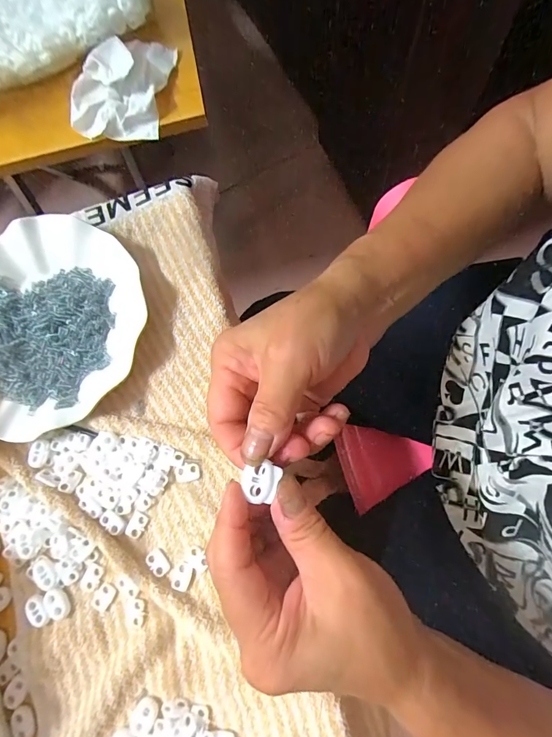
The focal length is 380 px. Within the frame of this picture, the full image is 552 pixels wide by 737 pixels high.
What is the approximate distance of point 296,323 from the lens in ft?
0.601

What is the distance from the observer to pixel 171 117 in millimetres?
385

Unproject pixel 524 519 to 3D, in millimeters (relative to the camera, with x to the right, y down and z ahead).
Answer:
(167, 101, 256)

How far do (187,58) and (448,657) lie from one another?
53.4 centimetres

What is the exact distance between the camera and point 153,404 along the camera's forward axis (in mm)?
312

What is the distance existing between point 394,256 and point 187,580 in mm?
265

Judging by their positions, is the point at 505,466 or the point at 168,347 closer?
the point at 505,466

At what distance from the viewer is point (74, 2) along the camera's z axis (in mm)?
364

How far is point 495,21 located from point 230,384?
0.403m

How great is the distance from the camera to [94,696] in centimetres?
26.6

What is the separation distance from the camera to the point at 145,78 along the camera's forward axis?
0.382 meters

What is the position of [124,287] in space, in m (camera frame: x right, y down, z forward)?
(-0.128, -0.069, 0.323)

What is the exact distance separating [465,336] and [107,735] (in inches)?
15.15

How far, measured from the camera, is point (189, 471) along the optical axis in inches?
11.66

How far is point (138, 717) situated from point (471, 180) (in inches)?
16.81

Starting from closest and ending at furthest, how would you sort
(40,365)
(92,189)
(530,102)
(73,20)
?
1. (530,102)
2. (40,365)
3. (73,20)
4. (92,189)

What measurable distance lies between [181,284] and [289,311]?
17.8 cm

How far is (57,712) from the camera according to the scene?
0.272 meters

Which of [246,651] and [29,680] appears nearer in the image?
[246,651]

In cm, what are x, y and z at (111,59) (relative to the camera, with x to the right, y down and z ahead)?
(-15.7, -29.6, 36.5)

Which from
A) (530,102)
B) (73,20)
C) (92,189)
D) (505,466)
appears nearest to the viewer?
(505,466)

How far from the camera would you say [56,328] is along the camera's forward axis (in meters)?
0.321

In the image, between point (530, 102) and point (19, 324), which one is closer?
point (530, 102)
